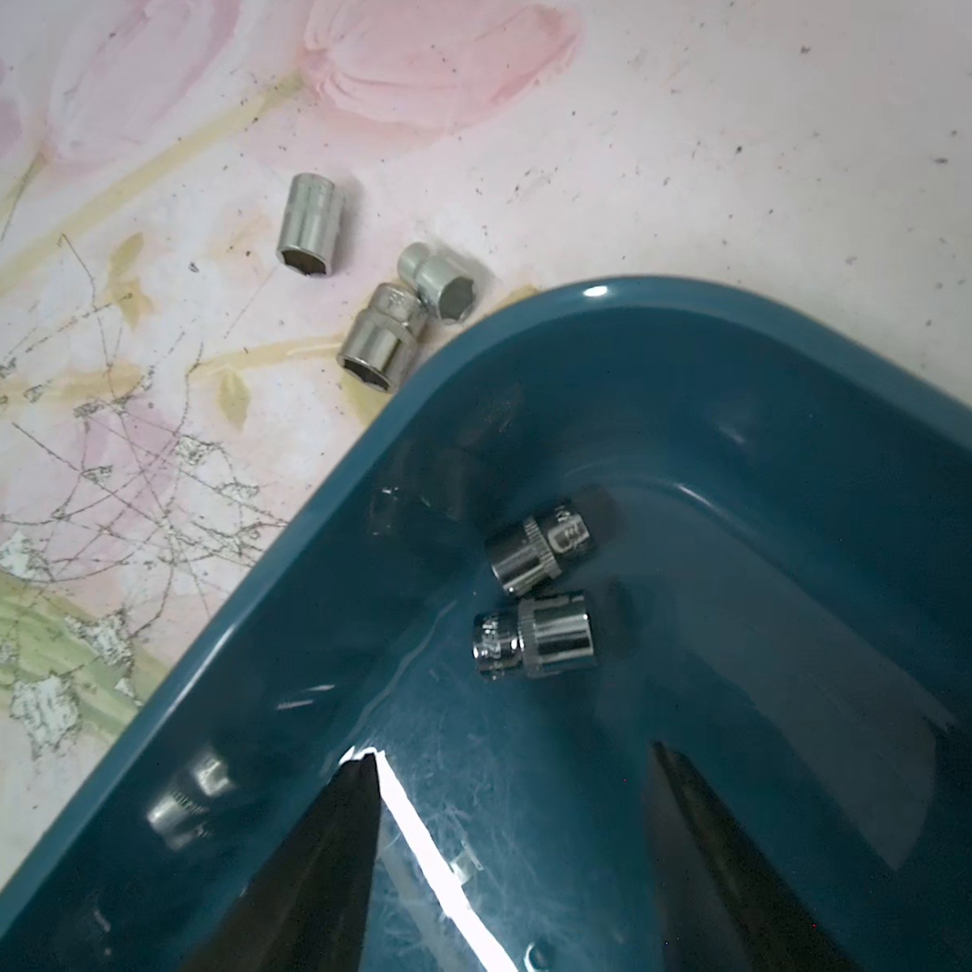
How far the fingers are from the chrome socket at 538,639 in centimetres? Round it. Answer in JSON. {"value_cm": 4}
